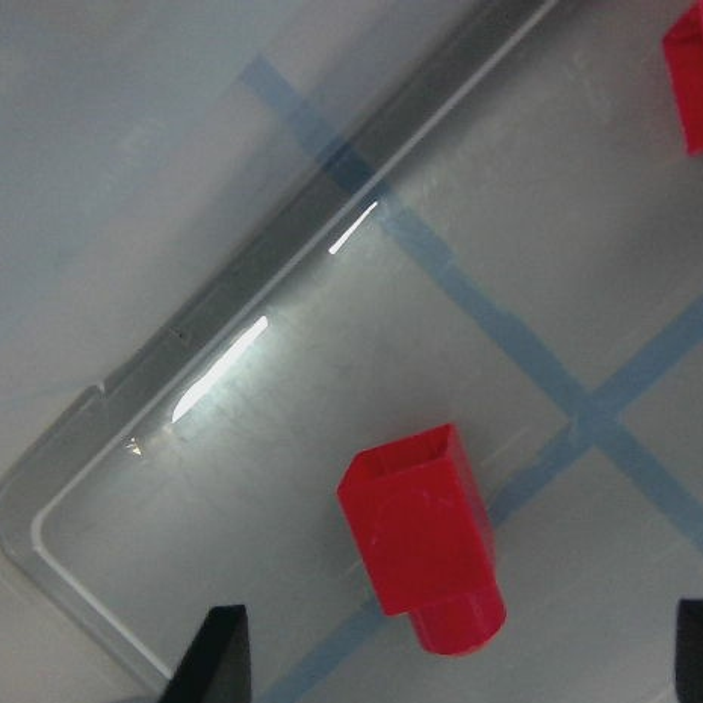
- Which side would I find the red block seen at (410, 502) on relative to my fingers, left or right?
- Left
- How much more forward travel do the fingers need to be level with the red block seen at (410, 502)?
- Approx. 1.4 cm
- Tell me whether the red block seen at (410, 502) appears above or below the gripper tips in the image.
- Above
